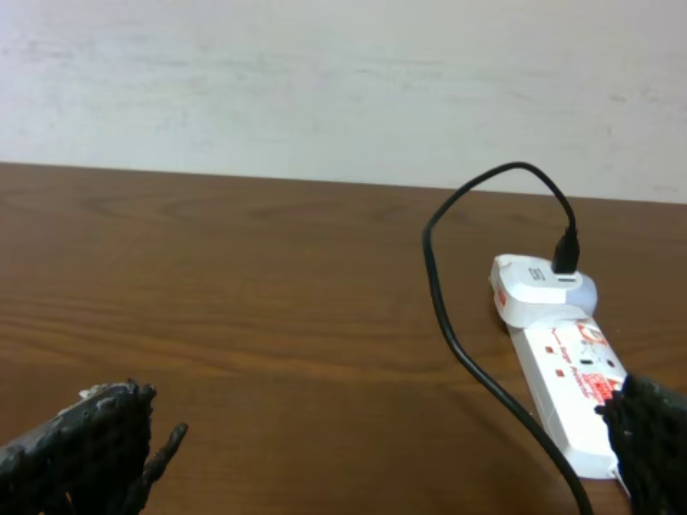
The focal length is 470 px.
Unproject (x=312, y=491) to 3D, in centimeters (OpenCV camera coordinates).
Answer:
(-1.6, 12.8, 25.4)

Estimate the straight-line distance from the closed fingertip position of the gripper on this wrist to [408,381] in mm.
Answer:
237

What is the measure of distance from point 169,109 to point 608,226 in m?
0.554

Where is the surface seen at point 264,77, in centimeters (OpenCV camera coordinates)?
(-9.5, -21.7, 56.5)

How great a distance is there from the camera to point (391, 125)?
581 mm

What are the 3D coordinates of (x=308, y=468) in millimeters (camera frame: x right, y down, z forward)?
(-19, 120, 266)

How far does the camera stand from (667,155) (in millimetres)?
568

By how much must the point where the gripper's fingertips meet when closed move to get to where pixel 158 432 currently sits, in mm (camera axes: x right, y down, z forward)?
(-43, 1, 1)

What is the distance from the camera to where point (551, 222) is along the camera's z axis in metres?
0.528

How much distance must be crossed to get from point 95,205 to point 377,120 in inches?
13.65

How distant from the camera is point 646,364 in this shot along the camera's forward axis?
1.119 feet

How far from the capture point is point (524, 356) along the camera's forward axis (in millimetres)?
331

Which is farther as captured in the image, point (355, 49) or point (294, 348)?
point (355, 49)

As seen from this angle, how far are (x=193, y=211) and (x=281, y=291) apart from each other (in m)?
0.191

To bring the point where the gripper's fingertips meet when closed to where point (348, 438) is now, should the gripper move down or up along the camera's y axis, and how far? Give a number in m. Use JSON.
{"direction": "down", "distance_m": 0.076}

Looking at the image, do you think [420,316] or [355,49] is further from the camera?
[355,49]

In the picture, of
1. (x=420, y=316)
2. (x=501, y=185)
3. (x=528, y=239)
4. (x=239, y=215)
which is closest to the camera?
(x=420, y=316)

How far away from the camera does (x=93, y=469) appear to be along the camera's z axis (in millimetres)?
76

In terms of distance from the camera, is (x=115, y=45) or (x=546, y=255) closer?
(x=546, y=255)

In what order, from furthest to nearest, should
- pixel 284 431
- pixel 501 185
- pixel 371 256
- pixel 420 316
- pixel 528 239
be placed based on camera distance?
pixel 501 185 → pixel 528 239 → pixel 371 256 → pixel 420 316 → pixel 284 431

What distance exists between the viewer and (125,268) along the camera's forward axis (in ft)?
1.438

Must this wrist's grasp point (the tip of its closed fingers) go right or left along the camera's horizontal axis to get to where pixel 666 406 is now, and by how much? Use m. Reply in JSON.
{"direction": "right", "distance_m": 0.047}

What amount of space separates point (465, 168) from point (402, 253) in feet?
0.672

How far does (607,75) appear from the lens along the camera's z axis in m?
0.526

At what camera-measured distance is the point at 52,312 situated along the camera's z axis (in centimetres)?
38.3

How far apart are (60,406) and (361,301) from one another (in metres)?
0.224

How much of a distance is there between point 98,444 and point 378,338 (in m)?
0.292
